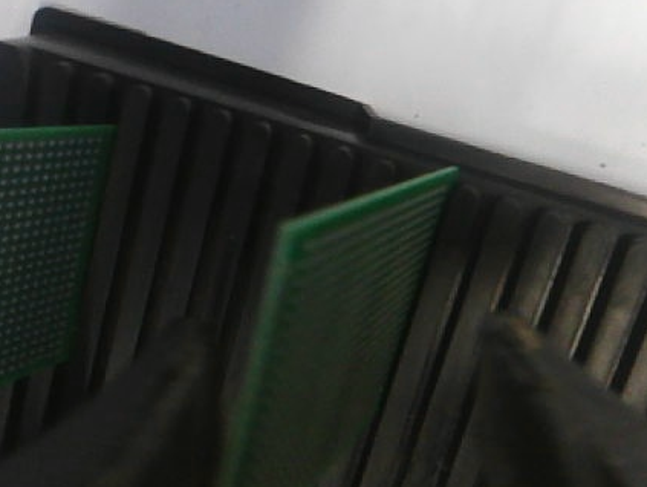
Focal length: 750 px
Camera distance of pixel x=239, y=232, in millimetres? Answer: It's roughly 170 millimetres from the lens.
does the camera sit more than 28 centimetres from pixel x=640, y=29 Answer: No.
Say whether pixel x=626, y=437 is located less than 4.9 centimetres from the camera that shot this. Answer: No.
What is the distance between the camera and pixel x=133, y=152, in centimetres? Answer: Roughly 17 centimetres from the viewpoint.
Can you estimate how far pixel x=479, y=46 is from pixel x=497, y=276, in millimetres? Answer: Somewhere around 61 millimetres.
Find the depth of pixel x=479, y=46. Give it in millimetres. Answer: That's 186 millimetres.
